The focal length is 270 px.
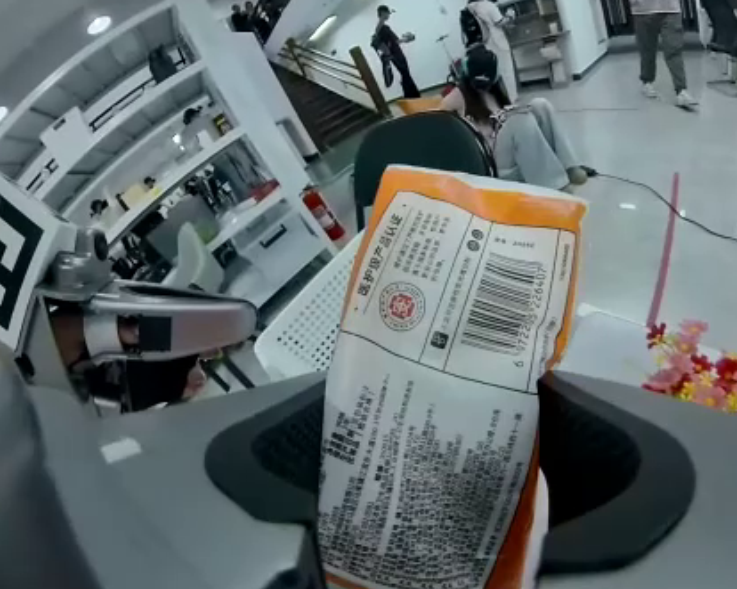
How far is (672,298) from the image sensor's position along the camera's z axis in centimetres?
54.6

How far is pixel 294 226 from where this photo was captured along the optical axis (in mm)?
1620

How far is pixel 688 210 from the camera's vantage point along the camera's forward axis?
60.4 centimetres

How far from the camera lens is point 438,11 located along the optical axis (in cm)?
264.2

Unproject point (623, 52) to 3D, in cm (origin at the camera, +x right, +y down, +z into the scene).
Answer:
(414.1, -403.5, 201.0)

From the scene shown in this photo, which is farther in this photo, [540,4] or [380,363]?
[540,4]

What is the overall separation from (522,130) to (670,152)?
103.4cm

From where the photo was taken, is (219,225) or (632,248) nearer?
(632,248)

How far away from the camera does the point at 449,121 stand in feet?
1.173

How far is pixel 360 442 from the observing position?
0.273 feet

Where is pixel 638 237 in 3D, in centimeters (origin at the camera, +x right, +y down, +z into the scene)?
(108.2, -18.6, 72.8)

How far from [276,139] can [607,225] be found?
2.088 meters

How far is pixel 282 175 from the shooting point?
1.818 metres

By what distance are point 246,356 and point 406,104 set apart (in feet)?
6.130

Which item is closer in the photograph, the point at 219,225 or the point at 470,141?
the point at 470,141

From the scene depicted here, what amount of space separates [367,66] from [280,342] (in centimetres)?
461.0

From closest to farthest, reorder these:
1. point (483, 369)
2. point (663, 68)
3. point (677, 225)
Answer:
1. point (483, 369)
2. point (677, 225)
3. point (663, 68)

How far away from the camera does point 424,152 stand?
43.0 cm

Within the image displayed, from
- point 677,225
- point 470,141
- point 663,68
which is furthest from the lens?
point 663,68

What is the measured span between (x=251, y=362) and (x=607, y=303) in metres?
1.811

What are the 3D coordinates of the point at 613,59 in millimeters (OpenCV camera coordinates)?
(3639, -3593, 2004)

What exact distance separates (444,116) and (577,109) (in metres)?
2.535

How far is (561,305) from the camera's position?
7.5 cm
